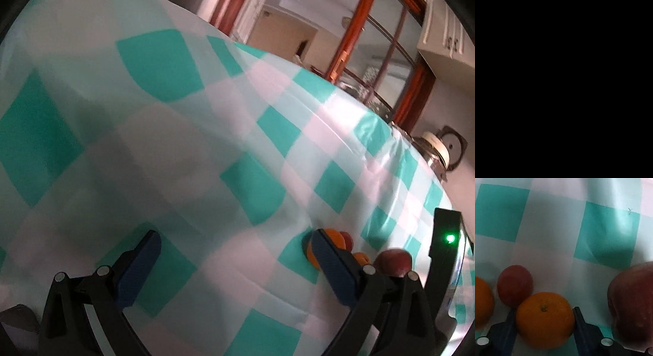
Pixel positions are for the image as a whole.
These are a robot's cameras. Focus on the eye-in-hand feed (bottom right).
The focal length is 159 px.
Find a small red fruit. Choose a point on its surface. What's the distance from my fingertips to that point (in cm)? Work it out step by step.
Where the fingertips would meet: pixel (546, 315), depth ≈ 12.9 cm
Small red fruit: pixel (514, 286), depth ≈ 12.0 cm
Forward = object depth - fingertip depth = 12.0 - 12.9 = -0.9 cm
Right of the fingertips ≈ -2.4 cm
Down from the fingertips ≈ -2.6 cm
Total distance = √(forward² + right² + down²) = √((-0.9)² + (-2.4)² + (-2.6)²) = 3.7 cm
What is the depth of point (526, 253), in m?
0.155
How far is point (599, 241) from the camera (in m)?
0.141
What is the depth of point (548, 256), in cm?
15.5
